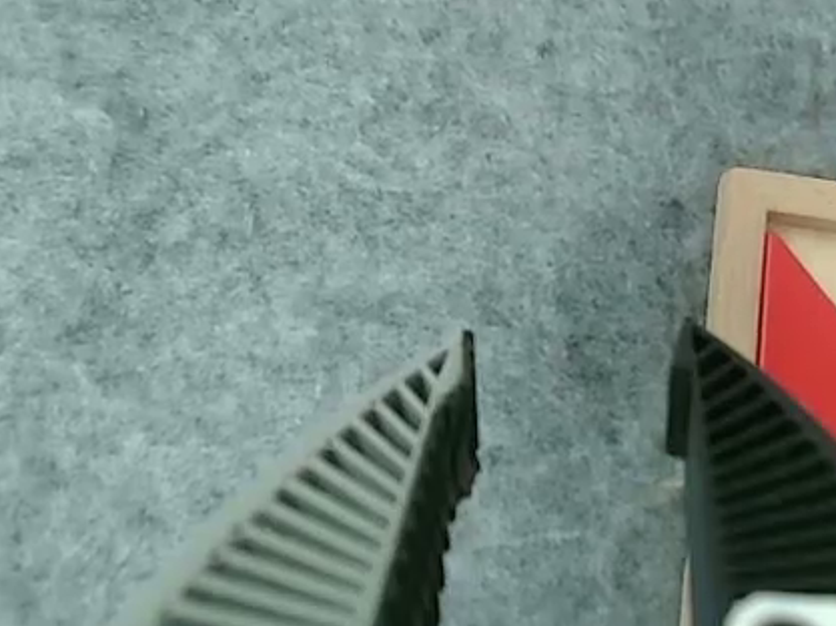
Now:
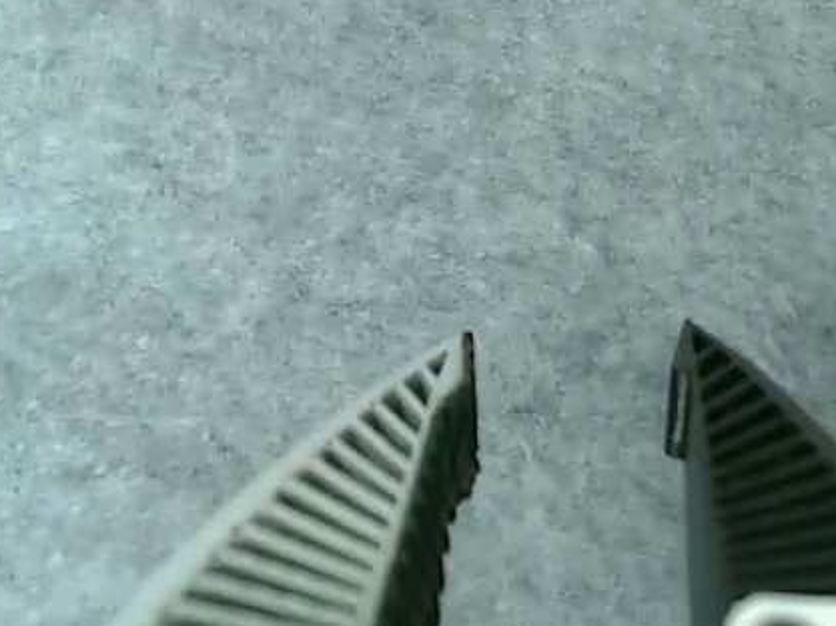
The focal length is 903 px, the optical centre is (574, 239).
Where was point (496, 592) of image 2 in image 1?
[131, 559]
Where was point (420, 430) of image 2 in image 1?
on the gripper
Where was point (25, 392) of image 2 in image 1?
out of view
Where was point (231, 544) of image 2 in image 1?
on the gripper
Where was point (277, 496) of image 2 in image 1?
on the gripper
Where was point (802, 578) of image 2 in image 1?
on the gripper
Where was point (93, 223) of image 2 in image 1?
out of view
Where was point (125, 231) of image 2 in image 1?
out of view
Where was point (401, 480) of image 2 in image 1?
on the gripper
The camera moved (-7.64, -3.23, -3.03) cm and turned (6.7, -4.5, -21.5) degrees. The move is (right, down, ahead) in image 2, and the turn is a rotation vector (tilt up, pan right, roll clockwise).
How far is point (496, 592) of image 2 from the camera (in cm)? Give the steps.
Same point in image 1: (131, 559)
Lens distortion: small
Without the rotation = (131, 559) rotated by (-6.7, 4.5, 21.5) degrees = (96, 490)
Parallax in x = 96 − 496 = -400 px
Pixels from centre = 96 − 574 = -478 px
Depth = (focal length × move right − pixels from centre × move ahead) / parallax = (903 × (-7.64) − (-478) × (-3.03)) / (-400) = (-6898.92 − 1448.34) / (-400) = -8347.26 / (-400) = 20.9 cm
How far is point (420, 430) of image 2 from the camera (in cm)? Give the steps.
Same point in image 1: it moves with the camera, so can't triangulate
Depth ≈ 10.7 cm
